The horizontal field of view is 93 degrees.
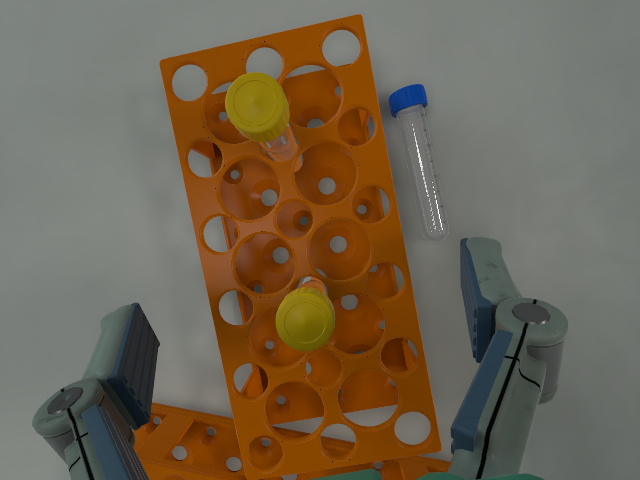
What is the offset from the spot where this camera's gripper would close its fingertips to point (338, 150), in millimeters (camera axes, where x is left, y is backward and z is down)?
(-18, -56, -75)

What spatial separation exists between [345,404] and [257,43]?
20.2 centimetres

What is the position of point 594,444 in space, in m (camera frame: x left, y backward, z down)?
(-0.168, -0.187, 0.125)

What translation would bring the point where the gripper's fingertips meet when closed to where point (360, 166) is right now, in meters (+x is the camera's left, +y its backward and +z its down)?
(-0.026, -0.015, -0.056)

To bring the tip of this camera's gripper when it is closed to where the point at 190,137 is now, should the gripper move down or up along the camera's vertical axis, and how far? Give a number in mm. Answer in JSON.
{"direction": "up", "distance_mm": 70}

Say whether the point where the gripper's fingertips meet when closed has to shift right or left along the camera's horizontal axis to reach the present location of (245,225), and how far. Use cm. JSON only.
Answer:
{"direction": "left", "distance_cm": 2.8}

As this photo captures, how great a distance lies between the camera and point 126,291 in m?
0.196

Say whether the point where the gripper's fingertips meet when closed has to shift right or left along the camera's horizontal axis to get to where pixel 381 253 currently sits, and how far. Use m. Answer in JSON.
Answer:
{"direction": "right", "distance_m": 0.035}

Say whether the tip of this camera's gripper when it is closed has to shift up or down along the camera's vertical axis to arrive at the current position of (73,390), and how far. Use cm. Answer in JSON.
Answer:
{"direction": "down", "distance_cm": 1.8}

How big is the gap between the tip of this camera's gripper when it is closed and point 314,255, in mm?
61

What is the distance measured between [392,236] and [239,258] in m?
0.095

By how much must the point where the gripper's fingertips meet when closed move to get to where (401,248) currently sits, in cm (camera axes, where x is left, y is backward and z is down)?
(-4.5, -1.6, -1.8)

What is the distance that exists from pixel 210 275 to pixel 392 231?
0.088 meters

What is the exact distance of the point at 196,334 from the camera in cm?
19.5

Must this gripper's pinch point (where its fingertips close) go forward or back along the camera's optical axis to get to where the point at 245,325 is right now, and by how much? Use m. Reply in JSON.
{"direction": "forward", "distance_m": 0.021}

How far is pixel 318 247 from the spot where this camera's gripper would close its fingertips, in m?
0.062

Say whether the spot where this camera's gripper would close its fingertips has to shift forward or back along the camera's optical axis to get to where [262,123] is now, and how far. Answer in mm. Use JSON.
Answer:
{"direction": "back", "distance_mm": 26}

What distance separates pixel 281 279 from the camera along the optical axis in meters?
0.186

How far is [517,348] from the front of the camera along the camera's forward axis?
6.9 centimetres

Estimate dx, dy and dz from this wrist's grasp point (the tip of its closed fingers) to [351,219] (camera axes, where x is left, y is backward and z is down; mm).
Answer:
(-22, -17, -31)
